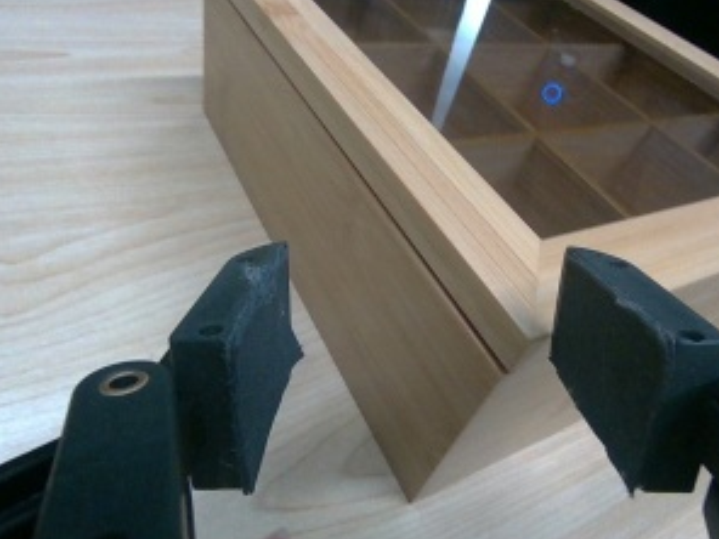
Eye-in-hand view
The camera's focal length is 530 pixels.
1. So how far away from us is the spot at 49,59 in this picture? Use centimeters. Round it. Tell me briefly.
Around 30 centimetres.
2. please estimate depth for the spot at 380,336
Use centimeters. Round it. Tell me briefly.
Around 16 centimetres.
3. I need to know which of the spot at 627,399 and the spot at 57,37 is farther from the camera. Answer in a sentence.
The spot at 57,37 lies farther out.
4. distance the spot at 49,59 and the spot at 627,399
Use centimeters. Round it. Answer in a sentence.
They're about 33 centimetres apart.
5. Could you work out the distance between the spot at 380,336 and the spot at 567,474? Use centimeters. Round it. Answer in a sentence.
I get 9 centimetres.
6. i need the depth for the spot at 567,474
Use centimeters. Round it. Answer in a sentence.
The spot at 567,474 sits about 18 centimetres away.
